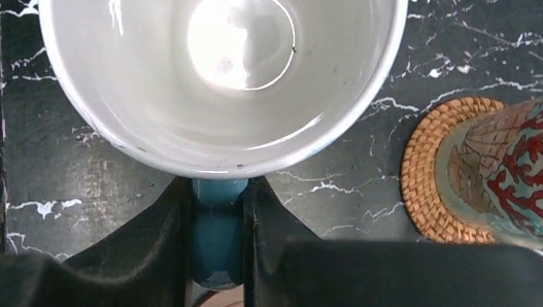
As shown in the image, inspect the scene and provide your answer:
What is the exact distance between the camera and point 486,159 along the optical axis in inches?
9.47

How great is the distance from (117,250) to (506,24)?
0.326 meters

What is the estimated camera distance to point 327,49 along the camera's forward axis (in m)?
0.127

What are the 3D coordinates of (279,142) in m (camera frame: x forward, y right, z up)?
(0.110, 0.002, 0.003)

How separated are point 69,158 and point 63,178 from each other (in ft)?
0.043

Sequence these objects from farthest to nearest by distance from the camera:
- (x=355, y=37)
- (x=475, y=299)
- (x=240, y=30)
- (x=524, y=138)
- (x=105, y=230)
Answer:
(x=105, y=230) → (x=524, y=138) → (x=240, y=30) → (x=355, y=37) → (x=475, y=299)

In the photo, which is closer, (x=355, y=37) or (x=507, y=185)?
(x=355, y=37)

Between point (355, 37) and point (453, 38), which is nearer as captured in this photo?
point (355, 37)

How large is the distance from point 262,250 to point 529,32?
32.0cm

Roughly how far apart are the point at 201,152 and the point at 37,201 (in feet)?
0.652

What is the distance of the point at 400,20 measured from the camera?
9.7cm

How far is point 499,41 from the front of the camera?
317mm

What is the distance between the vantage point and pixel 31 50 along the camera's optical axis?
266 mm

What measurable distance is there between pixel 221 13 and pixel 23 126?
18.9 centimetres

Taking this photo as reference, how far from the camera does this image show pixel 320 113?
112mm

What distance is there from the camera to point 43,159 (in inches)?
10.47

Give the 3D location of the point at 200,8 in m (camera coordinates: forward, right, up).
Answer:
(0.135, -0.022, 0.045)

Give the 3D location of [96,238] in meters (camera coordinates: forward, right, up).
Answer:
(0.270, -0.107, -0.052)

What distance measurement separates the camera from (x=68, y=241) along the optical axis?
0.877 feet

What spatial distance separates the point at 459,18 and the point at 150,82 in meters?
0.261

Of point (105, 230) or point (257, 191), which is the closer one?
point (257, 191)

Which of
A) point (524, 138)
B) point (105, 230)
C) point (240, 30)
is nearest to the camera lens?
point (240, 30)

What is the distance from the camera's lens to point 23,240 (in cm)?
26.3
